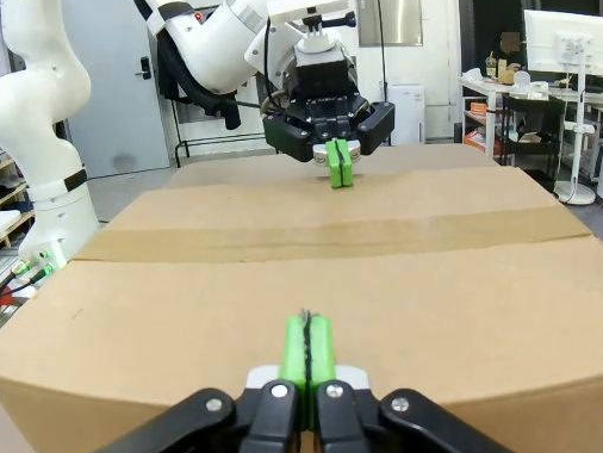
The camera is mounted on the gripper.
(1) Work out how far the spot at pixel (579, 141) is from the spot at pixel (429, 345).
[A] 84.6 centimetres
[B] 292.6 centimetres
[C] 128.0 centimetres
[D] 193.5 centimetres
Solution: B
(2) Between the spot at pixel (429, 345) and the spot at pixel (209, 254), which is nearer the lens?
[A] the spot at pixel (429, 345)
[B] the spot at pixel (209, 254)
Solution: A
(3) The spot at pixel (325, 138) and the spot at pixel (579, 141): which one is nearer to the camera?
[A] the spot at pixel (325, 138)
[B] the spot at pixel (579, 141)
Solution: A
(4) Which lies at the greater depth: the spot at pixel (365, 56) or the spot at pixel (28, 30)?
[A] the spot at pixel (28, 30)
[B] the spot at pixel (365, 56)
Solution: B
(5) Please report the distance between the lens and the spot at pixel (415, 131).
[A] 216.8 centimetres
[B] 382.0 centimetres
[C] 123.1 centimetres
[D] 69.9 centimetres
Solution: B
